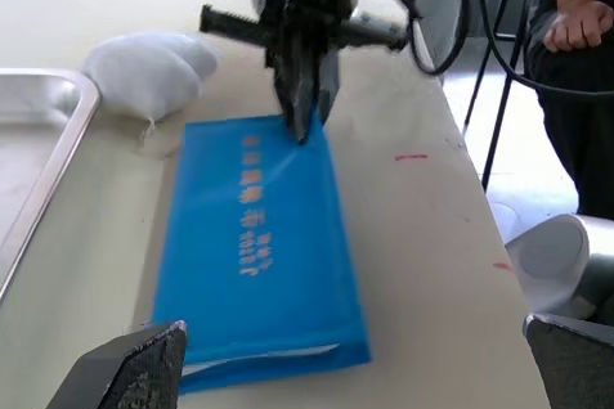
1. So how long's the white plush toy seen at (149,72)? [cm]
~7.2 centimetres
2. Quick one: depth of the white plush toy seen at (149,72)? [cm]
~30.8 centimetres
